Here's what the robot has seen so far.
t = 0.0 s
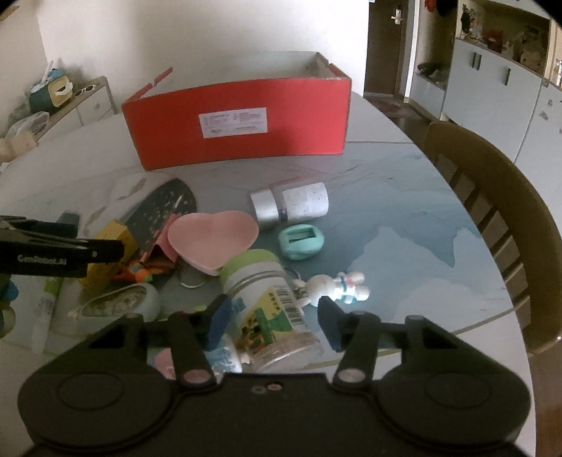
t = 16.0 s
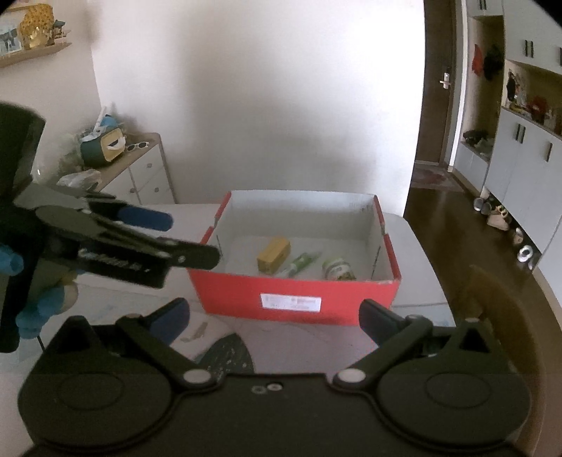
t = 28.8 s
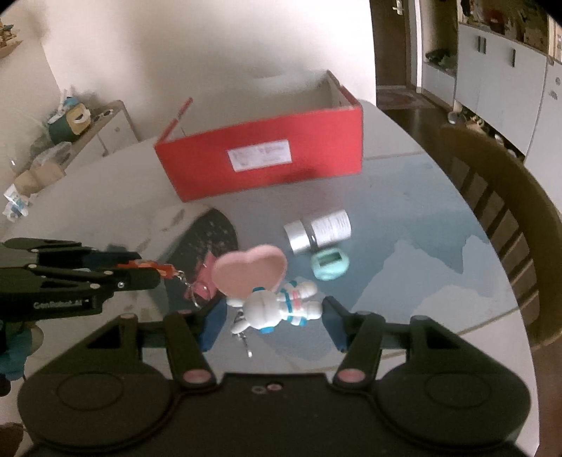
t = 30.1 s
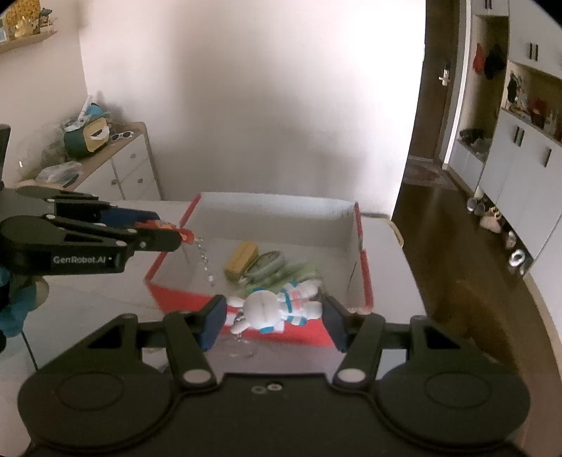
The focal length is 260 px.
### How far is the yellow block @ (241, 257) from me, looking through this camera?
41.6 cm

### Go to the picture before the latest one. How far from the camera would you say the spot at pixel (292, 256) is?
27.9 cm

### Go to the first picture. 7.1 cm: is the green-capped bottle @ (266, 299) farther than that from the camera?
yes

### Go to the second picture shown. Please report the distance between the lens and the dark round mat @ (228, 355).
33.3 cm

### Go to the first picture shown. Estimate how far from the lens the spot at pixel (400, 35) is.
187.2 cm

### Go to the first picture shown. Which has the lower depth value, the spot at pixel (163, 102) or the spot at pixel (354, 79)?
the spot at pixel (163, 102)

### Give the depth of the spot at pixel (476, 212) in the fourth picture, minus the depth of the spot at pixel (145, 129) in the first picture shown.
146.9 cm

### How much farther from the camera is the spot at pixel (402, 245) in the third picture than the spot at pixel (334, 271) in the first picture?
5.2 cm

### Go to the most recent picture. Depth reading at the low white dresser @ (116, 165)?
90.0 cm

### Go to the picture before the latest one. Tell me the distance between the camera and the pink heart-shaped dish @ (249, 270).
24.2 cm

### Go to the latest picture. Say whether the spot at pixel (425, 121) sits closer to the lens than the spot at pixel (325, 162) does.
no

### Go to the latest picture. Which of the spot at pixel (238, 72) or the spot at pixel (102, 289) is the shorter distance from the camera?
the spot at pixel (102, 289)

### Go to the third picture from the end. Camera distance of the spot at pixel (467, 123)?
196.1 cm

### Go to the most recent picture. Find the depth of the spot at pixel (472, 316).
34.8 cm

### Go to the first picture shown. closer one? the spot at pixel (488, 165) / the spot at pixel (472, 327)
the spot at pixel (472, 327)

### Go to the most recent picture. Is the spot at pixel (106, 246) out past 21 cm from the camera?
no

